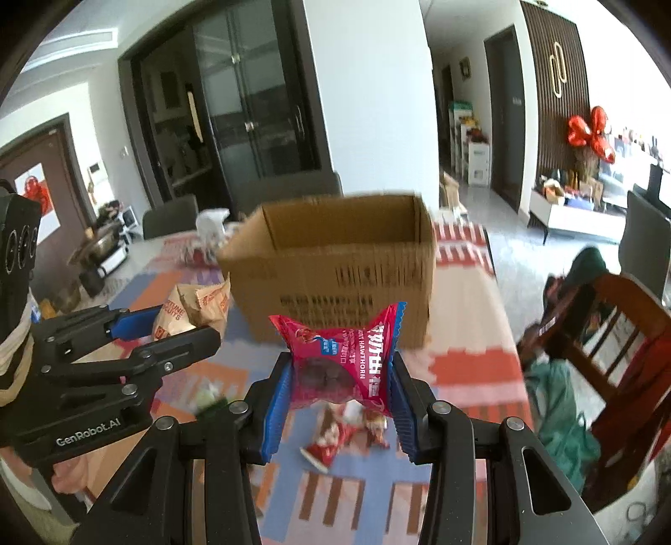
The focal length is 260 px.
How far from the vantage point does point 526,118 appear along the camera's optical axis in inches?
60.69

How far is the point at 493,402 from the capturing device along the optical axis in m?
0.229

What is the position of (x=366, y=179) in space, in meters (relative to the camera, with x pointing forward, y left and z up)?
(1.368, -0.155, 0.620)

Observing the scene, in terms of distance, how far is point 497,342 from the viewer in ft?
0.954

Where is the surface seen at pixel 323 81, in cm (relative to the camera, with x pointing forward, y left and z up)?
(103.3, 8.3, 108.2)

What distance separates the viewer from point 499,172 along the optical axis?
8.633ft

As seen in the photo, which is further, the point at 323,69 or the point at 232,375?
the point at 323,69

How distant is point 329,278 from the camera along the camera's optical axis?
25.4 centimetres

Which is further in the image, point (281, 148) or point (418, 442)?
point (281, 148)

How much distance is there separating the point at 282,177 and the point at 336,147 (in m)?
0.679

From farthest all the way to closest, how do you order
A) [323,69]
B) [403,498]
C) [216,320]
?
1. [323,69]
2. [403,498]
3. [216,320]

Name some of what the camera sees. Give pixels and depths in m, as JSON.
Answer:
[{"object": "counter", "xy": [470, 319], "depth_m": 0.333}, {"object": "red hawthorn packet", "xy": [344, 356], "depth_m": 0.104}]

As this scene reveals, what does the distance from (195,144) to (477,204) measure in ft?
11.666

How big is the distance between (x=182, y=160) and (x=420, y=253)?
328.9cm

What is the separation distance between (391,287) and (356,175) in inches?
50.57

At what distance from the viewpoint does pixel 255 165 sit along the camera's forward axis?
1516mm

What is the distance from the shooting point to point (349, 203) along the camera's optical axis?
1.142 feet

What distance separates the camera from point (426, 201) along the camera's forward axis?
1.389 metres
